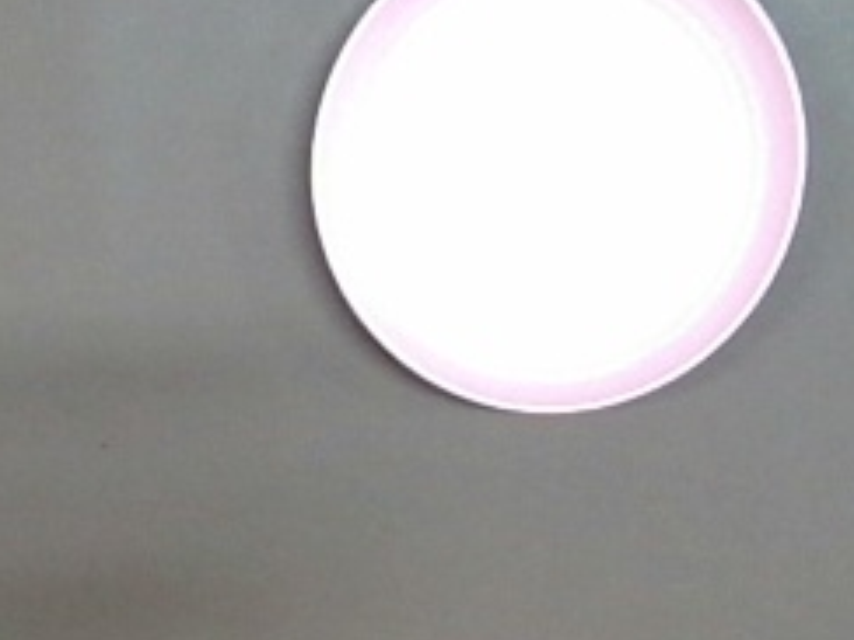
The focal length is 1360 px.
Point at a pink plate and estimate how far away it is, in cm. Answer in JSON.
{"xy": [561, 124], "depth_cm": 55.4}
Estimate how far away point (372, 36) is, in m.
0.539
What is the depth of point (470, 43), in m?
0.546
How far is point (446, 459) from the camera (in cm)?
59.6
